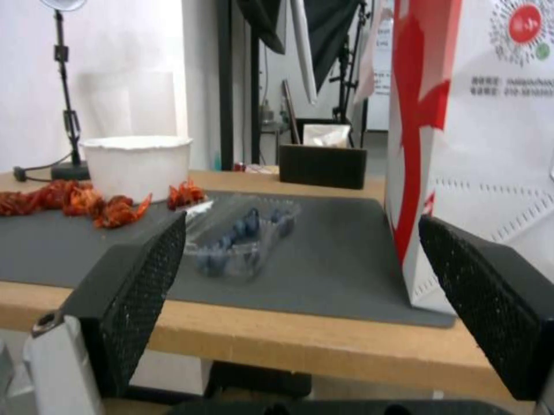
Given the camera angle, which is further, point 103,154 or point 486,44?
point 103,154

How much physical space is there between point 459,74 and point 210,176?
0.701 metres

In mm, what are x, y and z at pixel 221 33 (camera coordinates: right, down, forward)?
(-195, -459, 976)

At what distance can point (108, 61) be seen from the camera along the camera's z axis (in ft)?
2.986

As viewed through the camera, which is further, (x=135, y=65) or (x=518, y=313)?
(x=135, y=65)

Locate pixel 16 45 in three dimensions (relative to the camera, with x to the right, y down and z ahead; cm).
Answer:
(-88.0, -41.5, 94.5)

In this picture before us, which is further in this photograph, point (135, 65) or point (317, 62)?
point (317, 62)

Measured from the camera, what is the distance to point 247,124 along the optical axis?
143.3 cm

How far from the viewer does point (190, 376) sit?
44.99 inches

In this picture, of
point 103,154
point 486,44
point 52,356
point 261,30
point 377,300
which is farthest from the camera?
point 261,30

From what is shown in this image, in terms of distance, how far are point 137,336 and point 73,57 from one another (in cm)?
113.1

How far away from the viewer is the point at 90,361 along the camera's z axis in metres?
0.071

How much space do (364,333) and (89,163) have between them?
0.543 meters

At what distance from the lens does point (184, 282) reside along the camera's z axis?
30.5cm

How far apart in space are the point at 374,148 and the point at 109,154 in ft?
8.569

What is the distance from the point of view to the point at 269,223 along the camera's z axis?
0.430 metres

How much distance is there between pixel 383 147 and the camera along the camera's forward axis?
9.038 ft

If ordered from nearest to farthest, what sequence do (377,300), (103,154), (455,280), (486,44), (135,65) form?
(455,280) < (486,44) < (377,300) < (103,154) < (135,65)

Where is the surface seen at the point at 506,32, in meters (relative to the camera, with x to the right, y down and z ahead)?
(0.161, -0.093, 0.196)

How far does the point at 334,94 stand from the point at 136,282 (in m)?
2.815

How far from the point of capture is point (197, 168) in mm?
1005

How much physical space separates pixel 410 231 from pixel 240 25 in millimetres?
1143

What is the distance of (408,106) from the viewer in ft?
0.965
